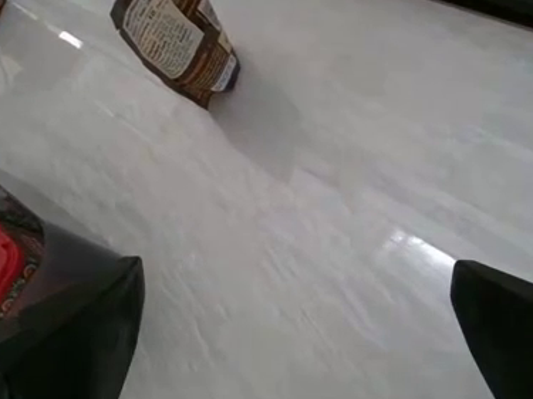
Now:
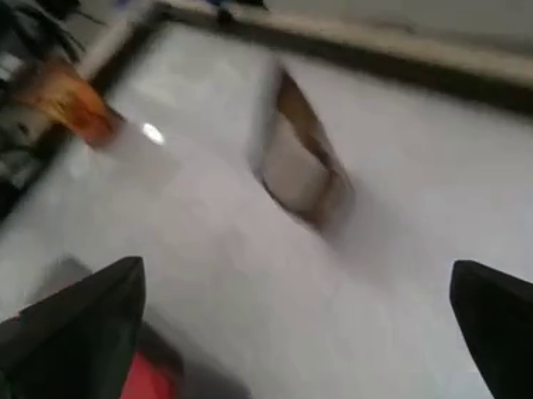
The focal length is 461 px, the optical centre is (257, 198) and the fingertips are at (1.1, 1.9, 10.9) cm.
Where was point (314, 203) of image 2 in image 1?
[203, 83]
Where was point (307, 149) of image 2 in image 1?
[187, 17]
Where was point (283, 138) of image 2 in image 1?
out of view
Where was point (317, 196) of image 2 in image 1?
[206, 76]
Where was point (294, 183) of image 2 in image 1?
[177, 57]
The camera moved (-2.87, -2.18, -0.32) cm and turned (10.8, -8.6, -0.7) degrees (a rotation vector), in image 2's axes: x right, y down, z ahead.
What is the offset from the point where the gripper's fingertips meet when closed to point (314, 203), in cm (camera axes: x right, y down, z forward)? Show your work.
Match in image 1: (203, 83)
Lens distortion: small
With the camera's turn undone = (203, 83) rotated by (-10.8, 8.6, 0.7) degrees = (274, 173)
Parallax in x = 274 − 314 = -40 px
Pixels from centre = 274 − 257 = 17 px
Depth = (focal length × move right − pixels from centre × move ahead) / parallax = (461 × (-2.87) − 17 × (-0.32)) / (-40) = (-1323.07 − (-5.44)) / (-40) = -1317.63 / (-40) = 32.9 cm
Right of the camera = (x − centre x) × depth / focal length = (314 − 257) × 32.9 / 461 = 4.1 cm
Down from the camera = (y − centre y) × depth / focal length = (203 − 198) × 32.9 / 461 = 0.4 cm
Offset = (right, down, depth) − fingertips = (4.1, 0.4, 32.9) − (1.1, 1.9, 10.9) = (3.0, -1.5, 22.0) cm
Would the fingertips close on that exact spot? no
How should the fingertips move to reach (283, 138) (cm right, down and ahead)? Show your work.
Match in image 1: out of view, so can't triangulate
Depth ≈ 29.5 cm
Right of the camera = (x − centre x) × depth / focal length = (283 − 257) × 29.5 / 461 = 1.7 cm
Down from the camera = (y − centre y) × depth / focal length = (138 − 198) × 29.5 / 461 = -3.8 cm
Offset = (right, down, depth) − fingertips = (1.7, -3.8, 29.5) − (1.1, 1.9, 10.9) = (0.6, -5.7, 18.6) cm
Would the fingertips close on that exact spot? no
